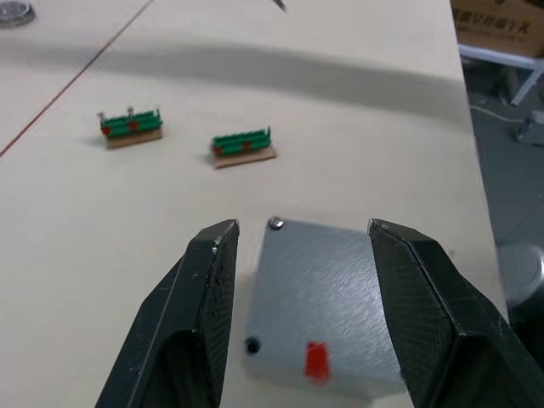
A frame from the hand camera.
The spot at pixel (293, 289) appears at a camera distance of 0.154 meters.
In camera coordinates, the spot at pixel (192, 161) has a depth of 0.271 meters.
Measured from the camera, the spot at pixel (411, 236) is 0.077 meters away.
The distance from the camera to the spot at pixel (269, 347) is 0.138 meters.
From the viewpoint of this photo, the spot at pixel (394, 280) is 0.080 meters away.
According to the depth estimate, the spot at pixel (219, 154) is 0.261 meters from the camera.
